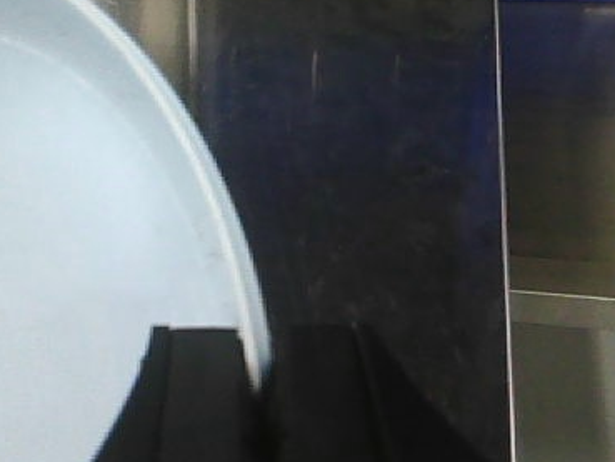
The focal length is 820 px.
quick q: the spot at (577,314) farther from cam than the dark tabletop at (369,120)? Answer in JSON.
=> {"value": true}
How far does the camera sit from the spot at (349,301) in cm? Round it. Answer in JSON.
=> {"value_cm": 31}
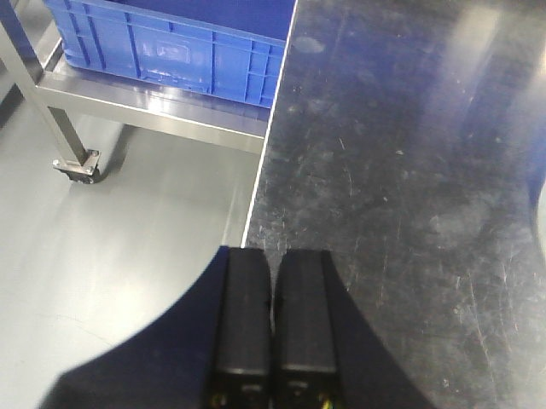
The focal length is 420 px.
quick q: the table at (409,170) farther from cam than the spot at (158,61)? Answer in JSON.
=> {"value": false}
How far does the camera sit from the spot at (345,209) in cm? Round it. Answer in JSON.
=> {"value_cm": 27}
